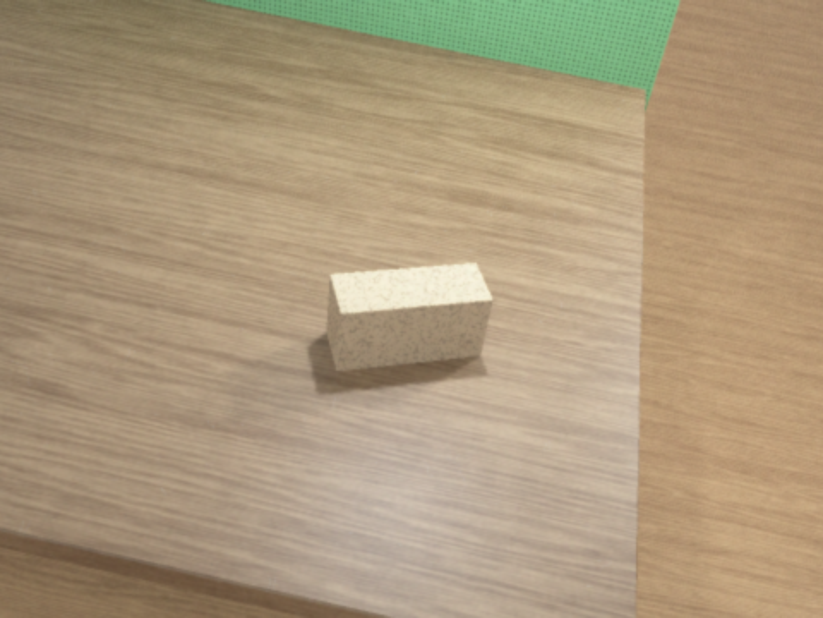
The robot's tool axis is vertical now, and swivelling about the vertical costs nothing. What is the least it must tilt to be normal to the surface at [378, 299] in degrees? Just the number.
0

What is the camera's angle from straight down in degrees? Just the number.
48

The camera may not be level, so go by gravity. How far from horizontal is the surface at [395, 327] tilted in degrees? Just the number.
90

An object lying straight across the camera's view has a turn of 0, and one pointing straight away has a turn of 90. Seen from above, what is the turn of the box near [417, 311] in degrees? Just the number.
14

